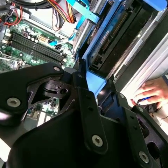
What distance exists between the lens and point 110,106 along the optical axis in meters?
0.12

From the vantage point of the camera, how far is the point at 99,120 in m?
0.08

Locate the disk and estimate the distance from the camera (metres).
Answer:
(109, 42), 0.127 metres

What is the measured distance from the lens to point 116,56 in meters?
0.13

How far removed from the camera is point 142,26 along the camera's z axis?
0.12 m

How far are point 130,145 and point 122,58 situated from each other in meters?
0.09

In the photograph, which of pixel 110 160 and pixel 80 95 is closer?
pixel 110 160

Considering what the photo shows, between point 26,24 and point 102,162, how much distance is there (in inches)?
13.59

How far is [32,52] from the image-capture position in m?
0.35

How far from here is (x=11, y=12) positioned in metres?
0.30

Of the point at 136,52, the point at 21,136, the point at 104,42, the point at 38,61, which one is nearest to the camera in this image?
the point at 21,136

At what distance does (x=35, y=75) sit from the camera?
3.54 inches

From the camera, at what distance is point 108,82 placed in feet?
0.46

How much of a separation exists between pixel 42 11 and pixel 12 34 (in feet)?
0.30

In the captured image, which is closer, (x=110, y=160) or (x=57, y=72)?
(x=110, y=160)

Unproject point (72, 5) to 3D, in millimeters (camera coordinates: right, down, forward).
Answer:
(-14, -94, 164)

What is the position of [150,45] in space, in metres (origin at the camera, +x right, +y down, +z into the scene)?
(0.100, -0.058, 0.204)

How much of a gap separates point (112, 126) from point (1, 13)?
11.60 inches
